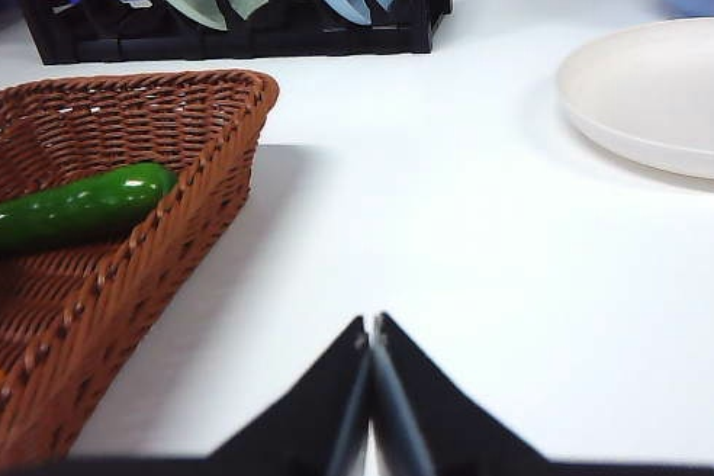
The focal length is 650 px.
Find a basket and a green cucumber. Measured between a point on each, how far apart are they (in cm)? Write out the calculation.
Basket: at (145, 237), depth ≈ 26.2 cm
Green cucumber: at (79, 209), depth ≈ 33.3 cm
Offset in the image plane ≈ 5.9 cm
Depth offset = 33.3 − 26.2 = 7.1 cm
Distance = √(offset in the image plane² + depth offset²) = √(5.9² + 7.1²) = 9.2 cm
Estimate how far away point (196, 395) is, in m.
0.27
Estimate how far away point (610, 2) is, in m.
0.61
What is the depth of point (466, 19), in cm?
62.7
